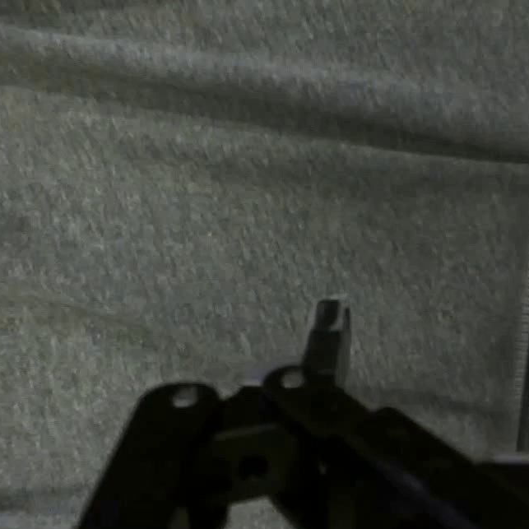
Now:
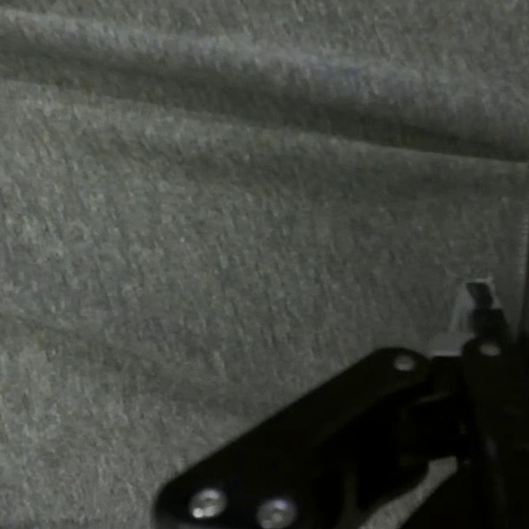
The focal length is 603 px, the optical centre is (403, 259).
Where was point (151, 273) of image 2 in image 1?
[183, 265]
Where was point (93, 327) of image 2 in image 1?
[134, 313]
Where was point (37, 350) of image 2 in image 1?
[84, 334]
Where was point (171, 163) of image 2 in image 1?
[199, 167]
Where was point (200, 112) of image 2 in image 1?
[223, 121]
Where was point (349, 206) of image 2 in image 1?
[356, 203]
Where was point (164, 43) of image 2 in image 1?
[193, 62]
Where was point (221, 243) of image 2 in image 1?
[244, 237]
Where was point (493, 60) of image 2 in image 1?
[482, 72]
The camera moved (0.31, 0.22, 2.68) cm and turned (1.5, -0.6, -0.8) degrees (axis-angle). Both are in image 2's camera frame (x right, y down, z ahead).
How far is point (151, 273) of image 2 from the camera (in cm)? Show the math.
In image 1: (183, 265)
Lens distortion: small
Corrected for the turn = (183, 265) rotated by (-1.5, 0.6, 0.8) degrees = (190, 278)
Parallax in x = 190 − 151 = 39 px
Pixels from centre = 190 − 403 = -213 px
Depth = (focal length × move right − pixels from centre × move ahead) ÷ parallax = (603 × 0.31 − (-213) × 2.68) ÷ 39 = (186.93 − (-570.84)) ÷ 39 = 757.77 ÷ 39 = 19.4 cm
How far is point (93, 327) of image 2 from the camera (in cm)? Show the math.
In image 1: (134, 313)
Lens distortion: small
Corrected for the turn = (134, 313) rotated by (-1.5, 0.6, 0.8) degrees = (140, 325)
Parallax in x = 140 − 93 = 47 px
Pixels from centre = 140 − 403 = -263 px
Depth = (focal length × move right − pixels from centre × move ahead) ÷ parallax = (603 × 0.31 − (-263) × 2.68) ÷ 47 = (186.93 − (-704.84)) ÷ 47 = 891.77 ÷ 47 = 19.0 cm
